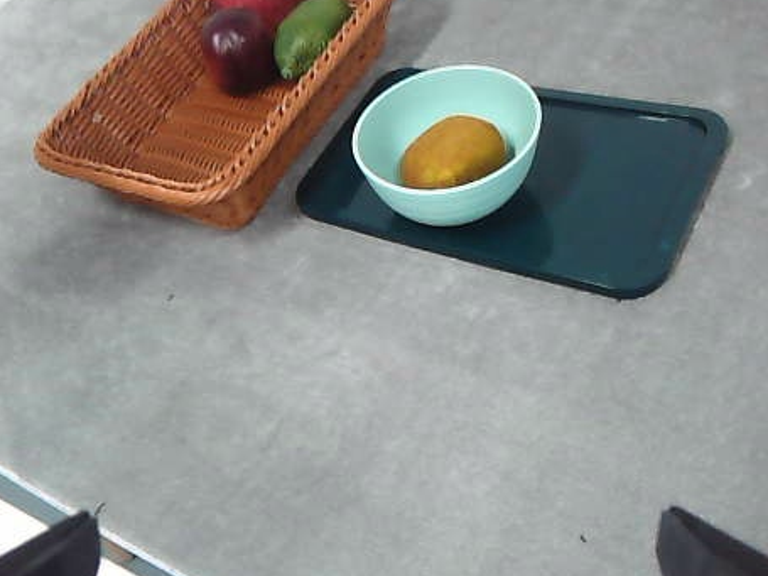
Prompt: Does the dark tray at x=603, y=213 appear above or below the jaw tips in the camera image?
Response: The dark tray at x=603, y=213 appears above the jaw tips in the camera image.

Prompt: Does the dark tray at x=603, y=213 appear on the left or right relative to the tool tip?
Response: Right, judging by the image.

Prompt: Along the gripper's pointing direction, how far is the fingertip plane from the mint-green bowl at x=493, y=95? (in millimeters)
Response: Approx. 430 millimeters.

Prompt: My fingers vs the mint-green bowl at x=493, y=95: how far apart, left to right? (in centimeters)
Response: Close to 7.7 centimeters to the right.

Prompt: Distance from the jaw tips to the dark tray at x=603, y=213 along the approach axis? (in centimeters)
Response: Still 37.8 centimeters.

